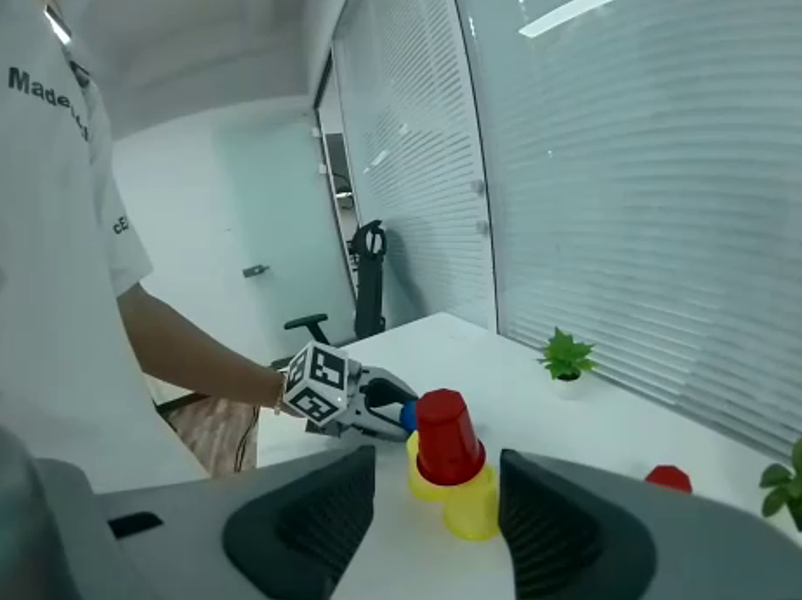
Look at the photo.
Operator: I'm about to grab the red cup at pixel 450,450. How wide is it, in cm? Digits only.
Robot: 5.2
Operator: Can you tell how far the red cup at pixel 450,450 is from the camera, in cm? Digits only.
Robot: 22.3
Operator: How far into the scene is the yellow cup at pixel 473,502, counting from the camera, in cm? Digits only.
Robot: 22.4
